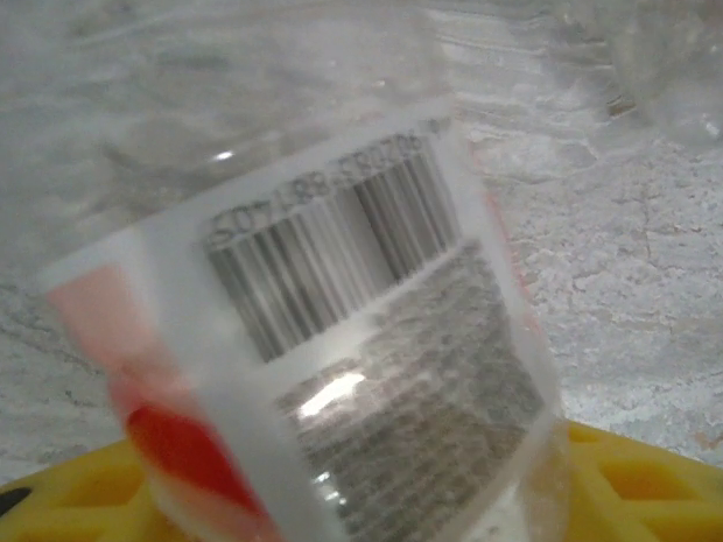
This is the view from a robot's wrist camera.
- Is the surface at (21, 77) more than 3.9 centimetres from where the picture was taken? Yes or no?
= yes
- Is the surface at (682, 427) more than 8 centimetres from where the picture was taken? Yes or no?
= yes
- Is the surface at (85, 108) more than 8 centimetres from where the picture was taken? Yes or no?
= yes
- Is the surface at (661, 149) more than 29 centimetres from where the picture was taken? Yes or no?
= no
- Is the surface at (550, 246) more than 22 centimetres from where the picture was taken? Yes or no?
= no
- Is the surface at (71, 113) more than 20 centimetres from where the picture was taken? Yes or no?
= no
